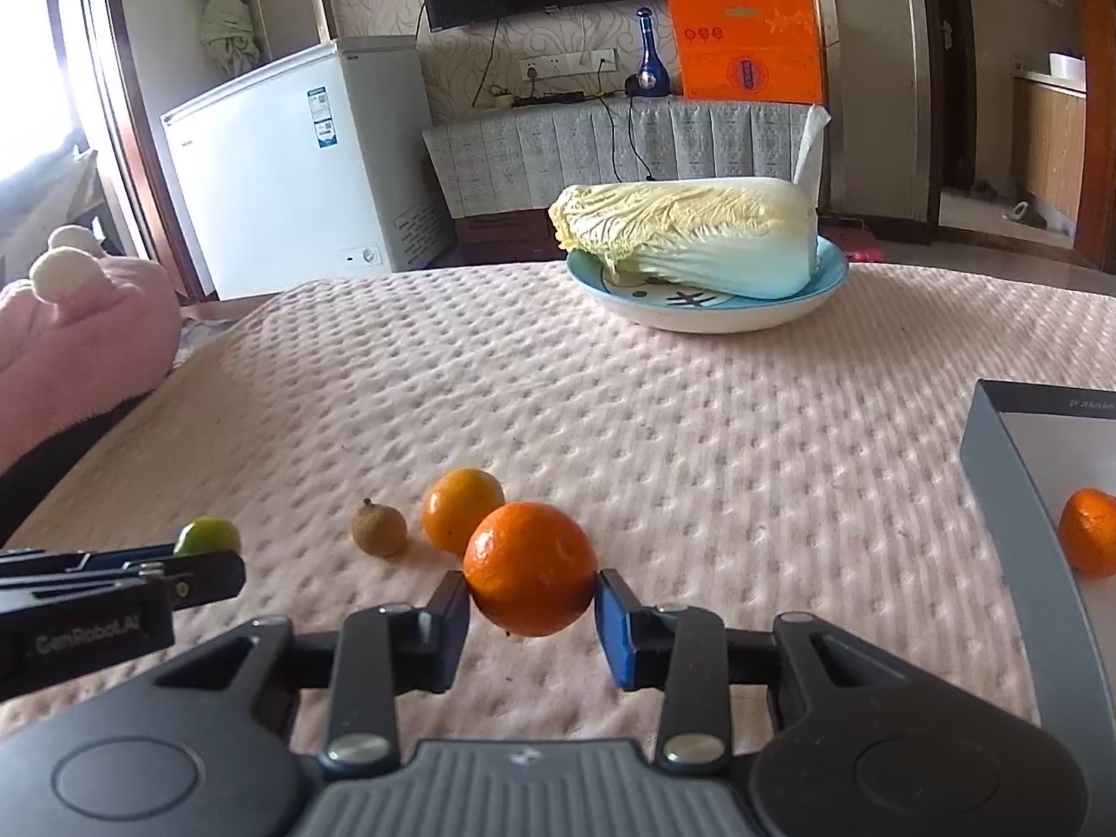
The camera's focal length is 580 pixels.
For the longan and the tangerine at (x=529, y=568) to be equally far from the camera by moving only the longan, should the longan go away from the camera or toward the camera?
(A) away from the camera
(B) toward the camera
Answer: (B) toward the camera
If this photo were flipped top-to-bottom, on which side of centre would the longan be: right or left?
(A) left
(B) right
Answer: (A) left
